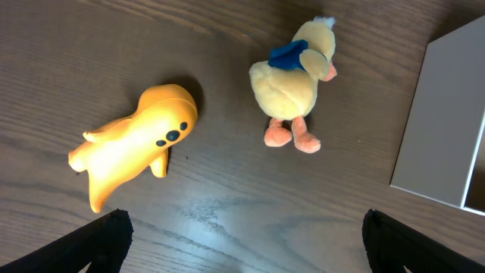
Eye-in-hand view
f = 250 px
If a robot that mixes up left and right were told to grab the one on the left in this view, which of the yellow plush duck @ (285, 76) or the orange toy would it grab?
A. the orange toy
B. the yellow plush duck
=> B
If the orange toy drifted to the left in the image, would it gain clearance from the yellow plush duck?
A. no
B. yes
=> B
